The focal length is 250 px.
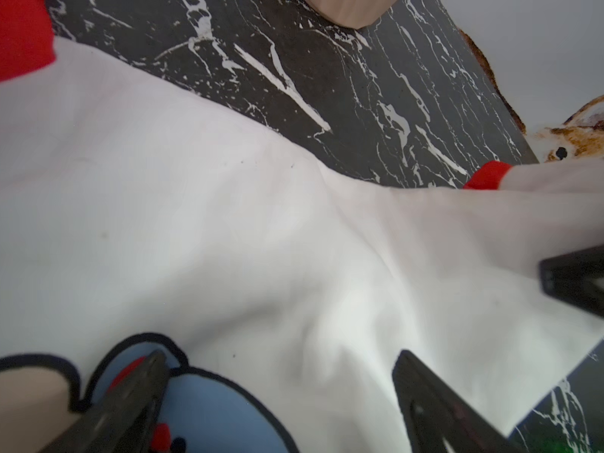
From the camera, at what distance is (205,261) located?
0.10m

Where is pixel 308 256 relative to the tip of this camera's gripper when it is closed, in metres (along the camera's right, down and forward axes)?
(0.010, -0.035, 0.026)

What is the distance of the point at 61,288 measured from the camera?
0.237ft

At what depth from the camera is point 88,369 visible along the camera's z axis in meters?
0.07

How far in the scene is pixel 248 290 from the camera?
0.338 ft

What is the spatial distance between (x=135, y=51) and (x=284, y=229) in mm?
111

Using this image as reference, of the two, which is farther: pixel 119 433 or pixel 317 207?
pixel 317 207

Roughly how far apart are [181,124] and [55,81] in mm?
45

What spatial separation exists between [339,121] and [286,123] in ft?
0.15

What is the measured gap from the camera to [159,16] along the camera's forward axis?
5.10 inches

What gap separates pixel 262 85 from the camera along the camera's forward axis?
0.503 ft

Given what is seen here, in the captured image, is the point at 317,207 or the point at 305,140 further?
the point at 305,140

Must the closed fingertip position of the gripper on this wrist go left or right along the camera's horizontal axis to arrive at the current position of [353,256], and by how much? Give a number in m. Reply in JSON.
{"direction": "right", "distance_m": 0.033}

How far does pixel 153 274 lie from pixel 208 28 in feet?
0.45

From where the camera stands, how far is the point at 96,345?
0.243 ft

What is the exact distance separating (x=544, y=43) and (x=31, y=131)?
22.37 inches

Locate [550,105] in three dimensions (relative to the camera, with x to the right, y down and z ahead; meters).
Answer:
(0.372, -0.170, 0.407)

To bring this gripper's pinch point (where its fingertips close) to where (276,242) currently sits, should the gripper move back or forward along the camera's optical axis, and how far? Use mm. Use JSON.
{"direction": "forward", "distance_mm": 20}

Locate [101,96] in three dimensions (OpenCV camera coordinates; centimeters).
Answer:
(-8.0, -4.8, 9.4)

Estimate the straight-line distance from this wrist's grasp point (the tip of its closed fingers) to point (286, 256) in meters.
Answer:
0.04

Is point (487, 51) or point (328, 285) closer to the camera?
point (328, 285)

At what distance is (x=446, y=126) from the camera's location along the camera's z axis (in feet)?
0.85

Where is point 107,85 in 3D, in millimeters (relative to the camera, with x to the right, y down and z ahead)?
(-79, -54, 96)

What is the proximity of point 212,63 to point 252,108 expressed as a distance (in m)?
0.03

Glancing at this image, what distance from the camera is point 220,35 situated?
0.15 metres

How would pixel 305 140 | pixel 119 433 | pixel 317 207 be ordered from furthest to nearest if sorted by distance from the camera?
pixel 305 140, pixel 317 207, pixel 119 433

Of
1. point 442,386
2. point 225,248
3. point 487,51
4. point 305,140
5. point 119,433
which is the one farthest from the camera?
point 487,51
